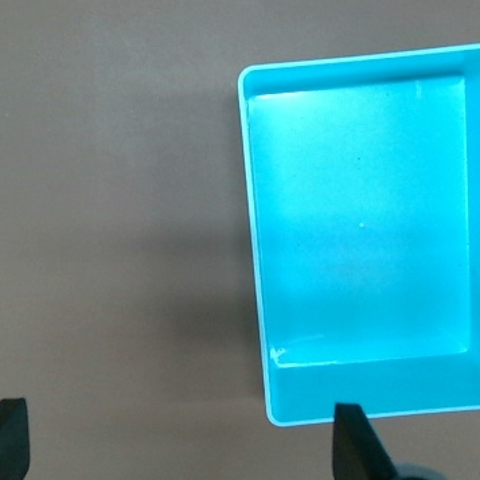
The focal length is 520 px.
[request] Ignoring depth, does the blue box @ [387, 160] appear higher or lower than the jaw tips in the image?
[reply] higher
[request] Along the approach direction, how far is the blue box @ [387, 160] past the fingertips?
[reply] ~0.377 m
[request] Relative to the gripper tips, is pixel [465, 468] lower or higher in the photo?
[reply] lower
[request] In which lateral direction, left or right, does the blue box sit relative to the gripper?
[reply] right
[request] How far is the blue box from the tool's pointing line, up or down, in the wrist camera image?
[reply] 0.084 m up
